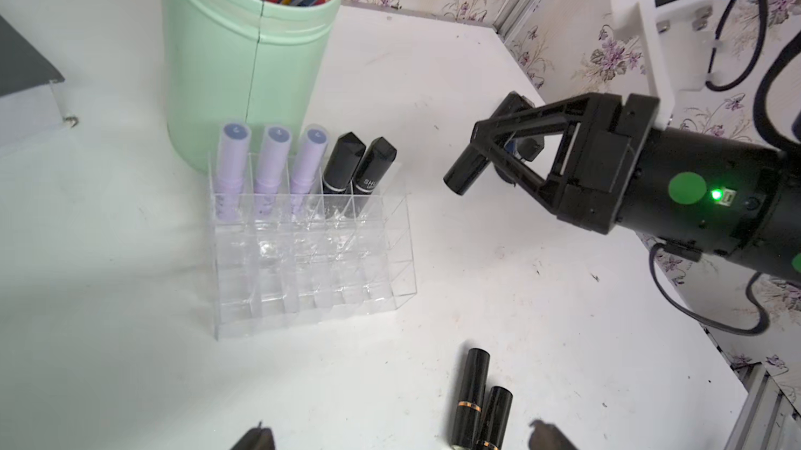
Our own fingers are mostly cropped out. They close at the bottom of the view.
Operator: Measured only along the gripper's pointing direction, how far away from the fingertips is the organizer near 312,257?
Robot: 200 millimeters
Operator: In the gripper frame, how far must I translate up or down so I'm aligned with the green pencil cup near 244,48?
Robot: up 85 millimeters
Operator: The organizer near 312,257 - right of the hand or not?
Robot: no
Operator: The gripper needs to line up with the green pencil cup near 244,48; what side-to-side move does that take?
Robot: left 89 millimeters
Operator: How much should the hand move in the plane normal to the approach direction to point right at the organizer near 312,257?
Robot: left 77 millimeters, down 61 millimeters
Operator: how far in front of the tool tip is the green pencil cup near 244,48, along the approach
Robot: 163 millimeters
